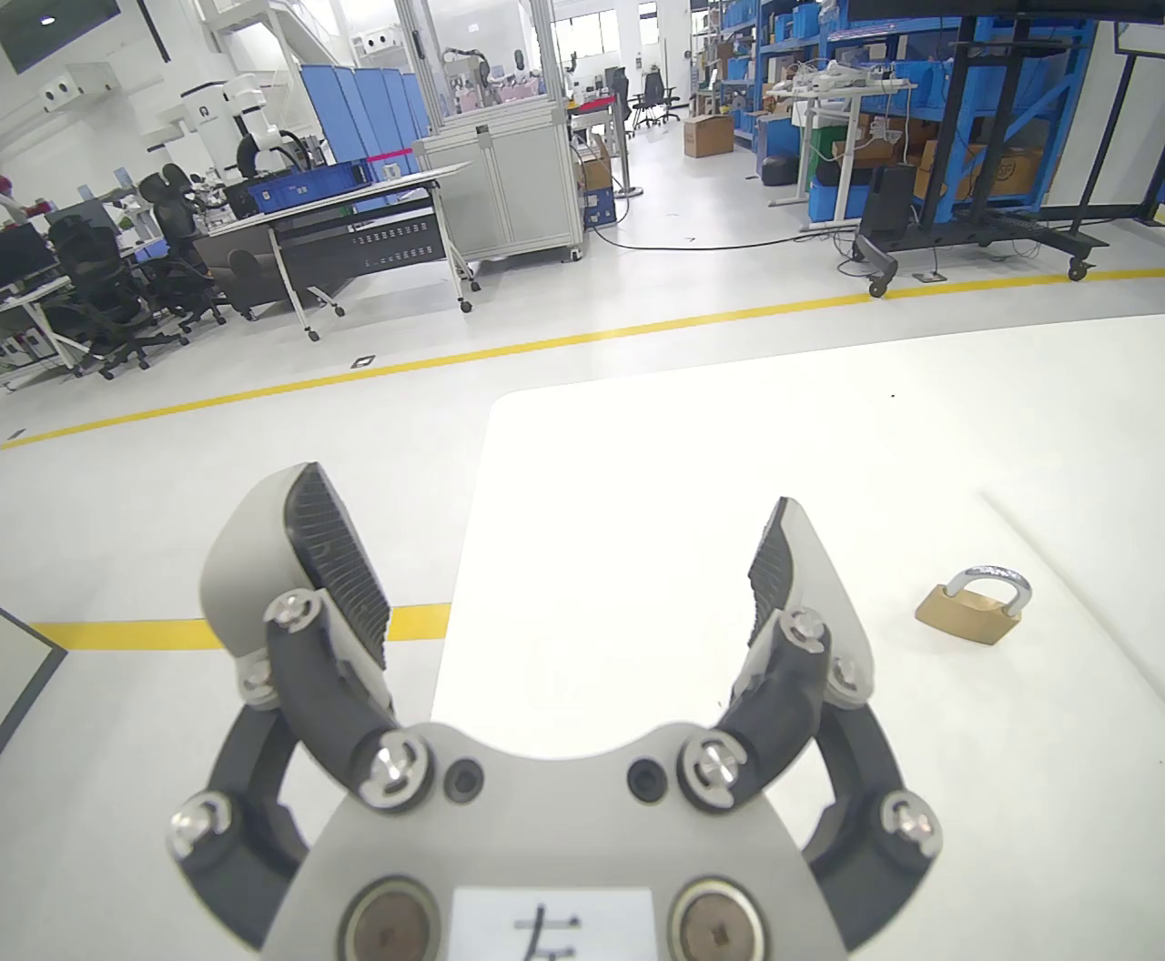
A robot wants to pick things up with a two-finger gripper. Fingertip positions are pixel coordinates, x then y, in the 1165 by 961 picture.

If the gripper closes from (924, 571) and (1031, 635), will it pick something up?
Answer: Yes

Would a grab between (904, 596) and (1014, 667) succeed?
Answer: No

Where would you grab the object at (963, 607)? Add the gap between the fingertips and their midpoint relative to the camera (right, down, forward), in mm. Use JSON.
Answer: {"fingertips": [[897, 578], [1057, 628]], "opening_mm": 85, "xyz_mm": [240, 72, 241]}

